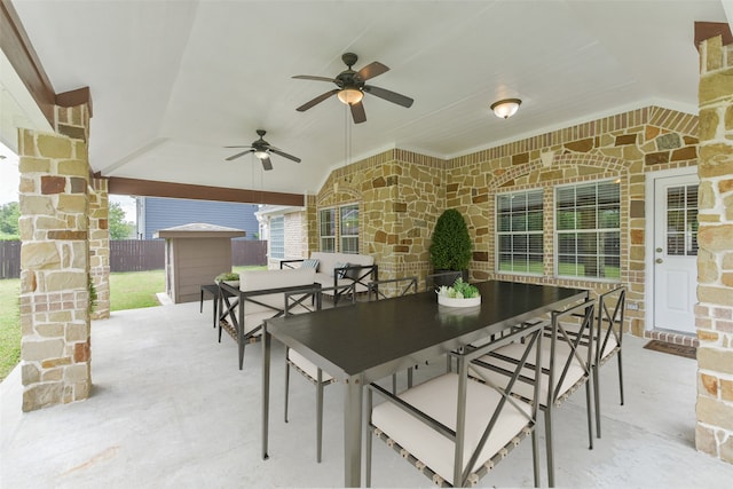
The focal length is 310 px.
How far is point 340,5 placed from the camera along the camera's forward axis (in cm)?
224

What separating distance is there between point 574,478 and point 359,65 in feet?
11.4

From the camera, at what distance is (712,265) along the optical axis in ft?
5.97

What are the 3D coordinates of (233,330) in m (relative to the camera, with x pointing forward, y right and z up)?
(3.46, -1.48, -0.96)

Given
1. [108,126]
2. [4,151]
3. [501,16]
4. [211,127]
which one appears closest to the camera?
[501,16]

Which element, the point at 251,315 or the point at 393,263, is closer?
the point at 251,315

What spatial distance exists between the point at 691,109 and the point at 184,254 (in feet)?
27.9

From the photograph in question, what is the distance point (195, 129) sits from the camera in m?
4.70

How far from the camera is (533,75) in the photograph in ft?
10.7

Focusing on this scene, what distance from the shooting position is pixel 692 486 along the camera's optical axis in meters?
1.61

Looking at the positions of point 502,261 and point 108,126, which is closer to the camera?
point 108,126

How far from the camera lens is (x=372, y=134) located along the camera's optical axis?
5.13m

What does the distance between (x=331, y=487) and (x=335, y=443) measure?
345 mm

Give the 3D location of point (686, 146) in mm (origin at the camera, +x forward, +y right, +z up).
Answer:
(3549, 3659, 1126)

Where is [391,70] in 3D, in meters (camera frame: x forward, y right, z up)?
(3.13, 0.25, 1.76)

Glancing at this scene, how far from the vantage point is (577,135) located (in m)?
4.35

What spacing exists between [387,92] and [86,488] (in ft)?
11.0

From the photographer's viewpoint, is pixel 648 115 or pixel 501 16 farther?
pixel 648 115

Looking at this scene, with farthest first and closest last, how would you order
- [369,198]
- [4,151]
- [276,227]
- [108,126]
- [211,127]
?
[276,227], [369,198], [211,127], [108,126], [4,151]

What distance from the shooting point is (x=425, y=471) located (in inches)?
48.6

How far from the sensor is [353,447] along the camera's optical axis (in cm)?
116

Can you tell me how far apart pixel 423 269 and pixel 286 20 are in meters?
4.35

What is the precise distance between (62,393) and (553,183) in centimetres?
602
